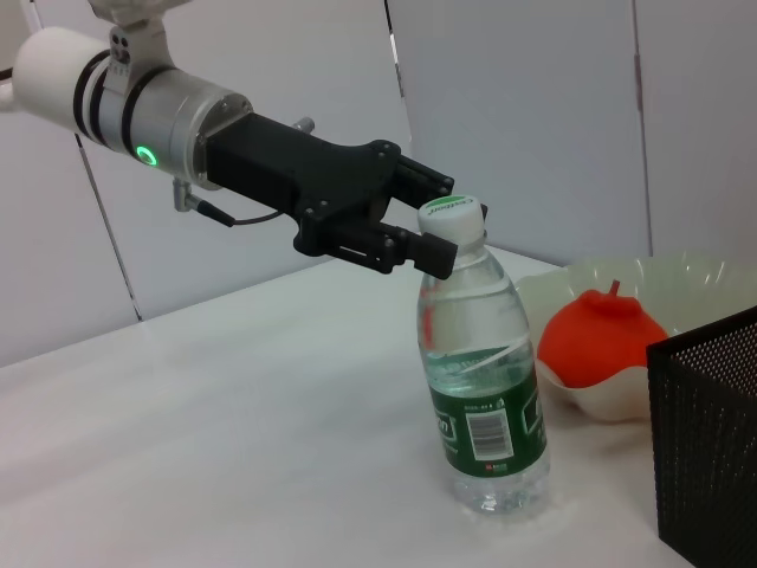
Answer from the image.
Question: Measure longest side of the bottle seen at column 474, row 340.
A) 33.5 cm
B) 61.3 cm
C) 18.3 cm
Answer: C

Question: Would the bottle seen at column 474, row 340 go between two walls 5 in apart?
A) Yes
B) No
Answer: A

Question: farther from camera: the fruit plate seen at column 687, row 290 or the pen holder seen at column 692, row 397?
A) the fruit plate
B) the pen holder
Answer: A

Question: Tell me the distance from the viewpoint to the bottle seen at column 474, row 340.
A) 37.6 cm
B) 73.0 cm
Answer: A

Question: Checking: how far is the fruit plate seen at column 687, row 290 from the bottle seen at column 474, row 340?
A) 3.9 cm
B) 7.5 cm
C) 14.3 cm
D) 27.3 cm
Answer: D

